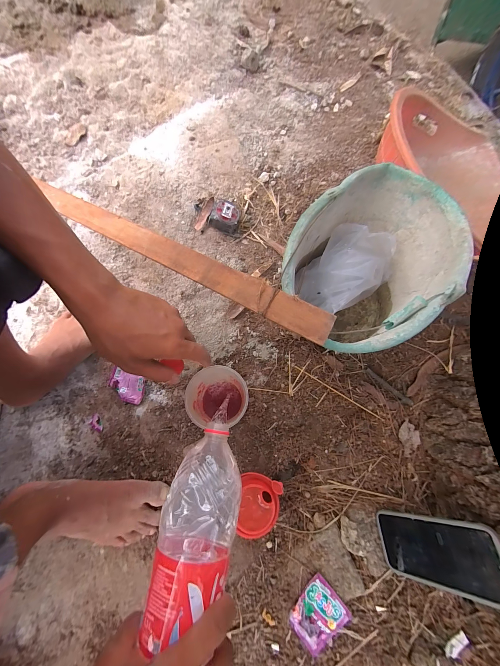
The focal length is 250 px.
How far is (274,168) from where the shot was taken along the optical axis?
0.654 m

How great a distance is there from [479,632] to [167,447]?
600mm

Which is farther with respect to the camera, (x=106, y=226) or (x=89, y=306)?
(x=106, y=226)

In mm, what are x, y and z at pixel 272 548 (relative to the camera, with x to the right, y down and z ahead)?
(36, 347, 399)

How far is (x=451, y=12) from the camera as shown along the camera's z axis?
0.904 m

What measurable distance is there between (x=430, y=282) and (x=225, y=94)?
2.534 feet

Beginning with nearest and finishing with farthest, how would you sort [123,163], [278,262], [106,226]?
1. [106,226]
2. [278,262]
3. [123,163]

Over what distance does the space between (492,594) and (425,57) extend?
1.364m

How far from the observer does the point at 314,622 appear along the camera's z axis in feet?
1.233

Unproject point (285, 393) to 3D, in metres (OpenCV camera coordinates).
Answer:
(0.069, 0.117, 0.481)

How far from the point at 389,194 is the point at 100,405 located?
2.186 feet

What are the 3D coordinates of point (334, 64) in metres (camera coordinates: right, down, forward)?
(0.262, -0.831, 0.767)

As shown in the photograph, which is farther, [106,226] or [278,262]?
[278,262]

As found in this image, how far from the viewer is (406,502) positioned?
1.500 feet

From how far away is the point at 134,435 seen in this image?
463 millimetres

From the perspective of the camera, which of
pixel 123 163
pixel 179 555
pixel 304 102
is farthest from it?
pixel 304 102

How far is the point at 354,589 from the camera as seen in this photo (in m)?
0.389

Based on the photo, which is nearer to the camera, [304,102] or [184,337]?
[184,337]

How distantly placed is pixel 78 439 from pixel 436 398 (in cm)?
70.7

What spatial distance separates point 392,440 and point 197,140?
2.801 ft

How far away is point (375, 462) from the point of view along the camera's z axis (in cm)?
46.7

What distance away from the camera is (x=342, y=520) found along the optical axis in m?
0.411

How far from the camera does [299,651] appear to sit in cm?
37.9
